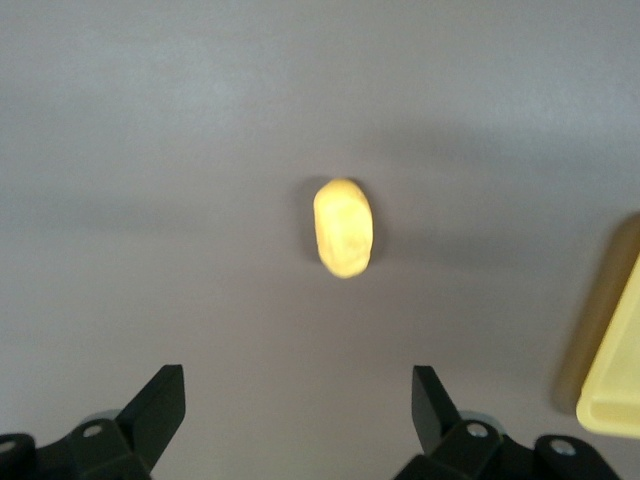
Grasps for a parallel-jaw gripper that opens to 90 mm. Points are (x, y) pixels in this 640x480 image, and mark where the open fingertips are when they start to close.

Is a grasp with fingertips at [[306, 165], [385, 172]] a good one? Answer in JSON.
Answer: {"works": false, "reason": "slips"}

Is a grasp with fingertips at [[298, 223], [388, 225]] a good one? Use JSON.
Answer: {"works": true}

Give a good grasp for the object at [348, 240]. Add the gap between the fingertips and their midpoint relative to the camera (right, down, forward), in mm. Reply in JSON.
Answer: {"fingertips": [[306, 228], [381, 222]], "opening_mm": 72, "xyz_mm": [20, -18, 371]}

